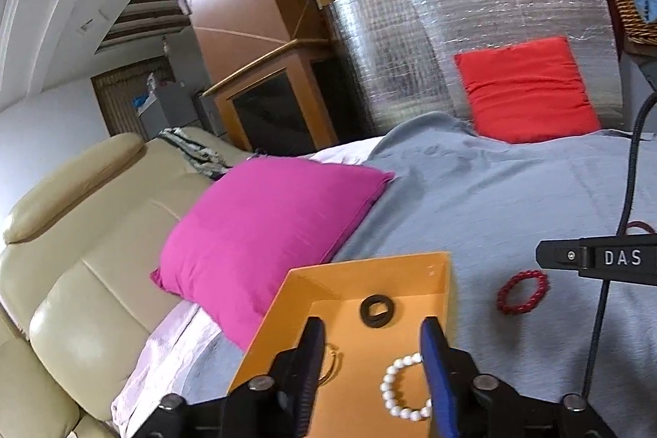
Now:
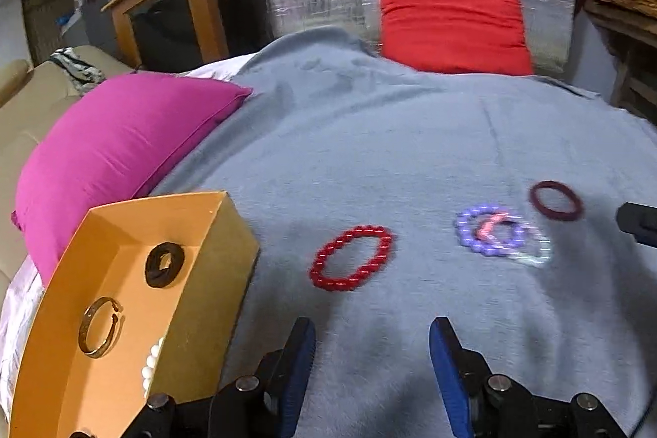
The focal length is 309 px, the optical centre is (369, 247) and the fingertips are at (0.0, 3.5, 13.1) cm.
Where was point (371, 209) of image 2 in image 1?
[526, 259]
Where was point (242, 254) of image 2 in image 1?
[455, 296]
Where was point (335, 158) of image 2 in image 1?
[487, 227]
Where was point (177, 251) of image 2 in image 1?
[387, 300]
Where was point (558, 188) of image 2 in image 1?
[640, 225]
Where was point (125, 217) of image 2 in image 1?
[327, 277]
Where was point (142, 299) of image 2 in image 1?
[359, 338]
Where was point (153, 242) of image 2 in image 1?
[358, 295]
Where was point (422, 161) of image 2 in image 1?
[549, 222]
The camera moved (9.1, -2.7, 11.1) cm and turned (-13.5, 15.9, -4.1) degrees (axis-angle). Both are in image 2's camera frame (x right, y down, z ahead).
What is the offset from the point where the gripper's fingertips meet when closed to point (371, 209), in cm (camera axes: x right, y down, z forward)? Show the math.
Same point in image 1: (526, 259)
Lens distortion: too large to triangulate
Estimated depth ~ 26.8 cm
Right of the camera = (x - centre x) * depth / focal length = (371 - 369) * 26.8 / 309 = 0.2 cm
Down from the camera = (y - centre y) * depth / focal length = (209 - 247) * 26.8 / 309 = -3.3 cm
Offset = (right, down, depth) - fingertips = (0.2, -3.3, 26.8) - (0.0, 3.5, 13.1) = (0.2, -6.8, 13.7) cm
Between the fingers? no
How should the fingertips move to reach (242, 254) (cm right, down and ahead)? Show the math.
Same point in image 1: (455, 296)
Lens distortion: too large to triangulate
Estimated depth ~ 20.8 cm
Right of the camera ~ -9.1 cm
Down from the camera ~ 0.5 cm
Offset = (right, down, depth) - fingertips = (-9.1, 0.5, 20.8) - (0.0, 3.5, 13.1) = (-9.1, -3.0, 7.7) cm
Between the fingers? no
